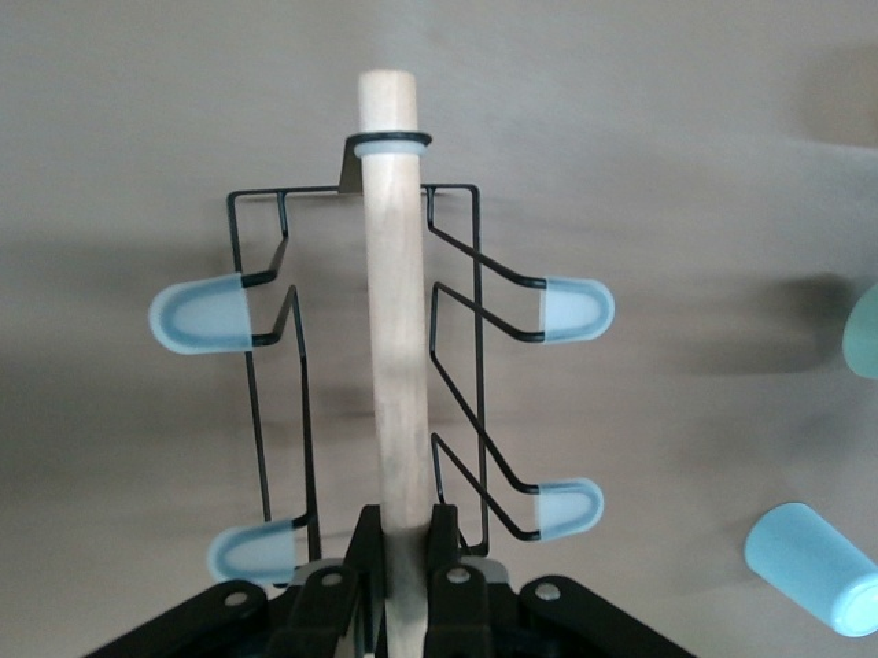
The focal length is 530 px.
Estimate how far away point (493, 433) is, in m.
0.381
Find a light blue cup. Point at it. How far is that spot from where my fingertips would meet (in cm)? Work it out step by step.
Where the fingertips would meet: pixel (409, 535), depth ≈ 16.4 cm
Light blue cup: pixel (793, 549), depth ≈ 42.3 cm
Ahead = object depth - fingertip depth = 42.3 - 16.4 = 25.9 cm
Right of the fingertips ≈ 29.2 cm
Down from the fingertips ≈ 11.0 cm
Straight-line distance = √(ahead² + right² + down²) = √(25.9² + 29.2² + 11.0²) = 40.6 cm
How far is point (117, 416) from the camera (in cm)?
32.3
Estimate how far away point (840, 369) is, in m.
0.435
